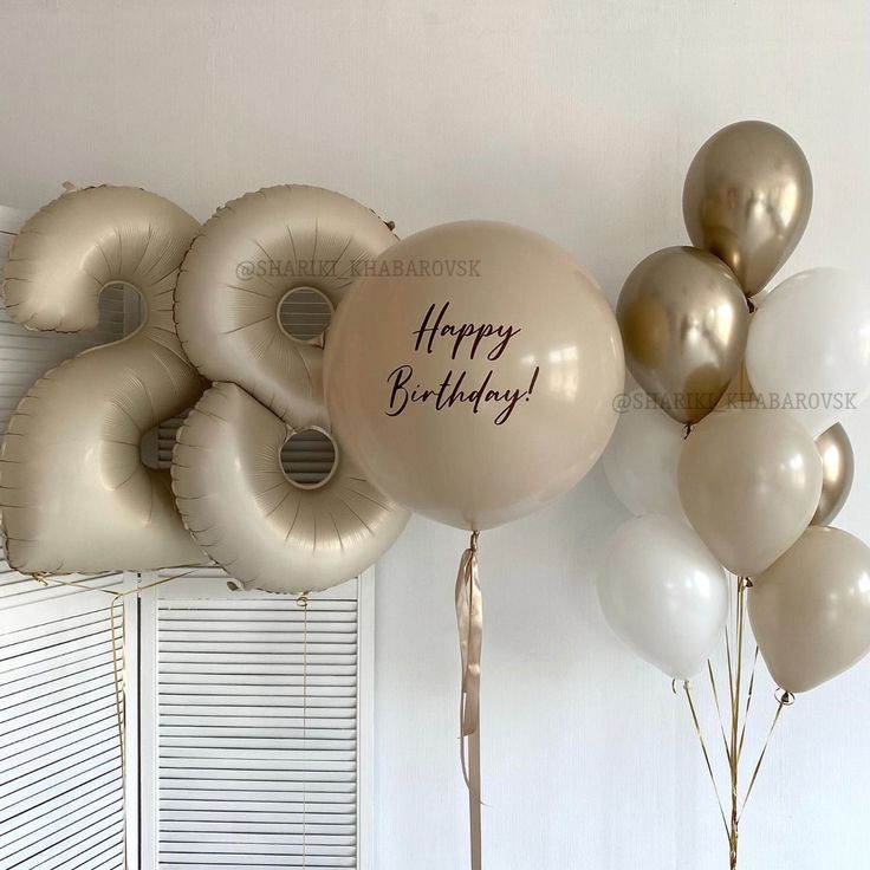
**Question:** Can you estimate how long the beige foil number balloon at (272, 391) is?
(1) 0.86 metres
(2) 0.43 metres
(3) 1.72 metres
(4) 3.43 metres
**Answer:** 1

**Question:** Quick one: is the white latex balloon at (663, 593) under 0.7 metres wide?
(1) No
(2) Yes
**Answer:** 2

**Question:** How wide does the nude round balloon at (473, 372) measure?
(1) 0.57 metres
(2) 0.90 metres
**Answer:** 1

**Question:** Any idea how wide the gold chrome balloon at (748, 200) is?
(1) 0.58 metres
(2) 0.27 metres
**Answer:** 2

**Question:** Give me the direct distance from the white latex balloon at (663, 593) to the beige foil number balloon at (272, 391).
(1) 0.94 metres
(2) 0.43 metres
**Answer:** 1

**Question:** Which object, the nude round balloon at (473, 372) or the beige foil number balloon at (272, 391), has more distance to the camera?
(1) the beige foil number balloon
(2) the nude round balloon
**Answer:** 1

**Question:** Work out how far the white latex balloon at (663, 593) is from the camera's viewpoint.
(1) 5.23 metres
(2) 2.56 metres
**Answer:** 2

